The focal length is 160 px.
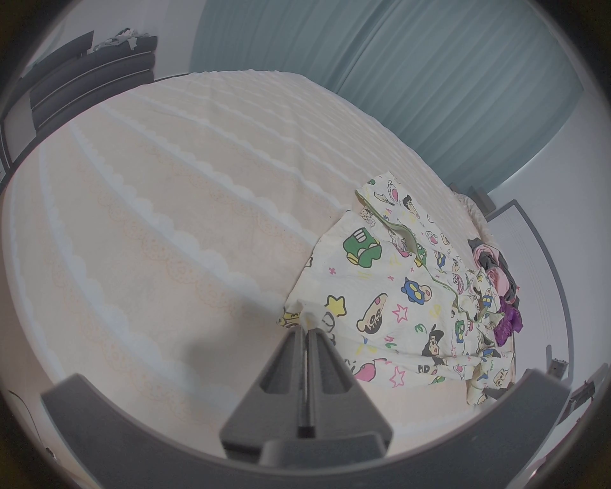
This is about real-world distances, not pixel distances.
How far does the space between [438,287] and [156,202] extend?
36.8cm

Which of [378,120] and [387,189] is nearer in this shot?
[387,189]

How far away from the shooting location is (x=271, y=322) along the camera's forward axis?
0.114 meters

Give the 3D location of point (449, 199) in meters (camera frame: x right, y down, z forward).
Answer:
(0.797, -0.244, 0.707)

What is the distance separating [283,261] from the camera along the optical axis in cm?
14.4

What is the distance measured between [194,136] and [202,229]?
0.152m

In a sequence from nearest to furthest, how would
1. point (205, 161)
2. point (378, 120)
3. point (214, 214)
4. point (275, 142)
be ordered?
point (214, 214) → point (205, 161) → point (275, 142) → point (378, 120)

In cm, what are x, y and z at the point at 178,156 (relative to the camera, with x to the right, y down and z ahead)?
(-14.3, -10.0, 14.6)

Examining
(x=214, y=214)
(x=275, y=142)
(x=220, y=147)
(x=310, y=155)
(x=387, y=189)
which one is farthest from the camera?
(x=387, y=189)

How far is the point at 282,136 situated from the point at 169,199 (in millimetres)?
208

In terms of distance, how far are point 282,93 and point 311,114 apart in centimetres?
14.8

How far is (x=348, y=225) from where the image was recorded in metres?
0.179

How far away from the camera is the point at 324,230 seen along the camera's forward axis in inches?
7.21

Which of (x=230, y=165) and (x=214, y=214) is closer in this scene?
(x=214, y=214)

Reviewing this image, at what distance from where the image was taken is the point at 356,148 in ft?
1.210

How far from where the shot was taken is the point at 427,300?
0.194 m

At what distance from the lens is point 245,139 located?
20.6 centimetres

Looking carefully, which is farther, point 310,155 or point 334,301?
point 310,155

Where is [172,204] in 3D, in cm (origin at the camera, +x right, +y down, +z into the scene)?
(-11.7, -3.5, 12.1)

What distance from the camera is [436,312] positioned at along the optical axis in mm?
189

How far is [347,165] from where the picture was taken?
0.959 ft

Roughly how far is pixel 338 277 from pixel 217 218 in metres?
0.122

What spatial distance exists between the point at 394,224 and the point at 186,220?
26.8 cm
